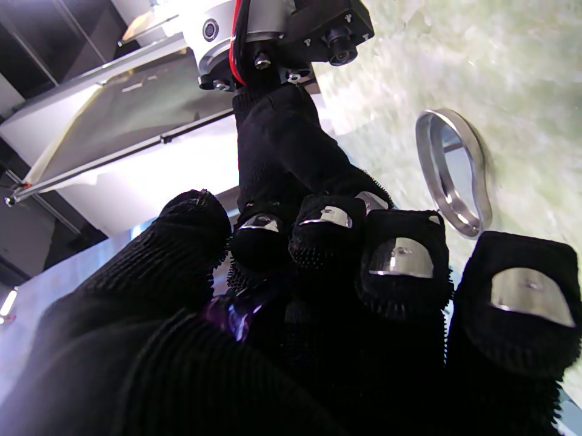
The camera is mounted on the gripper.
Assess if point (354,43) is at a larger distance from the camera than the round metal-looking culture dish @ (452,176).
no

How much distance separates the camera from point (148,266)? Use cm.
7.8cm, roughly.

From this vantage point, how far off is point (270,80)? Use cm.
Maybe 22.4cm.

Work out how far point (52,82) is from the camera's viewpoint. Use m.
I'd estimate 3.661m.

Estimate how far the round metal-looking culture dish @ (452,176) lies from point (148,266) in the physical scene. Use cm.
Around 43.9cm.

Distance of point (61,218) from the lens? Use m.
Close to 3.035m.

